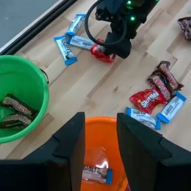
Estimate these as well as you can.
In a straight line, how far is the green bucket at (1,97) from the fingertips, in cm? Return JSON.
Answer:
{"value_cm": 40.1}
